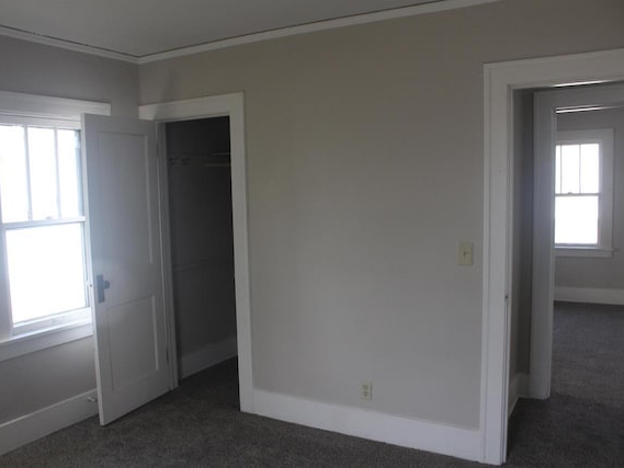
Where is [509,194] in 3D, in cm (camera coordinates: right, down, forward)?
(105, -21, 292)

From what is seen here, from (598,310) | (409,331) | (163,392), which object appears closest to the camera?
(409,331)

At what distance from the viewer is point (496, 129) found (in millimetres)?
2895

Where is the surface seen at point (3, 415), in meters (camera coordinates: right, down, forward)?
(-1.85, 1.09, 3.20)

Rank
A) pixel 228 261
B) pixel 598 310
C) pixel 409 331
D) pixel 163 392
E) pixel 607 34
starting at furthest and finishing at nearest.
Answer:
pixel 598 310 → pixel 228 261 → pixel 163 392 → pixel 409 331 → pixel 607 34

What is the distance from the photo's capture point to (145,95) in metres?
4.00

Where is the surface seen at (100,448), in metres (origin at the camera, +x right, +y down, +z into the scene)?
(-1.28, 1.30, 3.24)

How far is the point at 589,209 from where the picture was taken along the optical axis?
6.95 metres

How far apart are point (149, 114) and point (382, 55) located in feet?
5.93

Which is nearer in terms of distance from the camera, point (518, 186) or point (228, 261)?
point (518, 186)

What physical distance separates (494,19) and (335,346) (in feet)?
6.81

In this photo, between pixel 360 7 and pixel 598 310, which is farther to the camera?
pixel 598 310

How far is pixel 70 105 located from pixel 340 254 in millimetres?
2026

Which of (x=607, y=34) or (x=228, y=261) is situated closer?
(x=607, y=34)

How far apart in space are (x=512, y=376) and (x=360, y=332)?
130cm

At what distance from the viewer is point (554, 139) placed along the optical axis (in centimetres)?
386

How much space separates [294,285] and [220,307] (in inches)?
62.0

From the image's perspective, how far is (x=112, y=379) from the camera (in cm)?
357

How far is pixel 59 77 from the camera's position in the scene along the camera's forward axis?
3477 mm

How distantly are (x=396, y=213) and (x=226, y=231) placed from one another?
221 cm

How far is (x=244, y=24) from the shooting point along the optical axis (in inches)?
128

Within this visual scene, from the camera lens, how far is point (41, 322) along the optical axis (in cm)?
343

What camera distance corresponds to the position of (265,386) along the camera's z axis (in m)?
3.68
